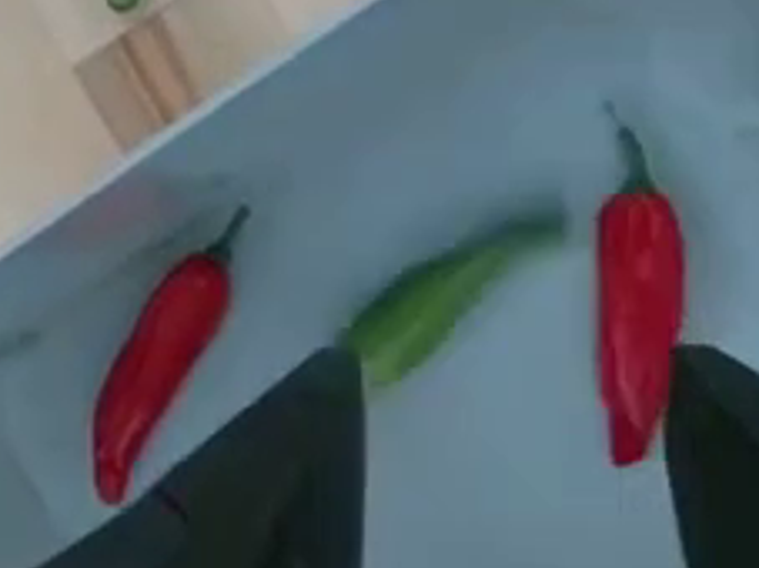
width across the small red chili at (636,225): 15 mm
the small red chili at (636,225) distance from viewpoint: 203 mm
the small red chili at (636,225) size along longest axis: 61 mm
